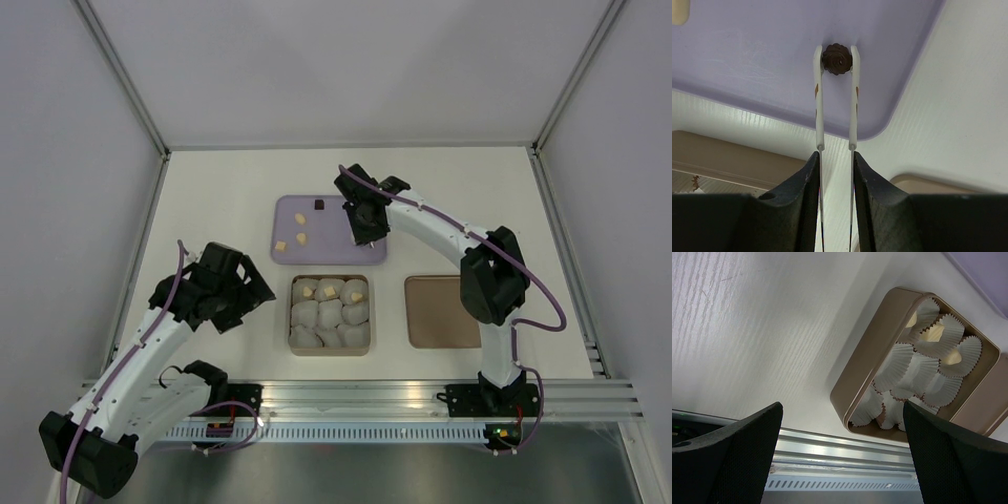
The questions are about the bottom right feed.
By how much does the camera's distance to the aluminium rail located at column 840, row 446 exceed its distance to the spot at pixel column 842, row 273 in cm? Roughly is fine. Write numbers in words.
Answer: Fourteen centimetres.
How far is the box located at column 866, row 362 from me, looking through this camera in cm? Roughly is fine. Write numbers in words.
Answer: Twenty-four centimetres.
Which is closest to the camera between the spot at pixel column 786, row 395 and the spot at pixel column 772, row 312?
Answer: The spot at pixel column 772, row 312.
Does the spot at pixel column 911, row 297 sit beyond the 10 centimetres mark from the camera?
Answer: Yes.
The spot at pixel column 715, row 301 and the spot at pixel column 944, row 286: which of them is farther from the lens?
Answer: The spot at pixel column 944, row 286.
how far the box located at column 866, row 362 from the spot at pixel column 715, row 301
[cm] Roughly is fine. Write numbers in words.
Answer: Sixteen centimetres.
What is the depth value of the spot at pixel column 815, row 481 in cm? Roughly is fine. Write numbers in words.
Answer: Thirty-seven centimetres.
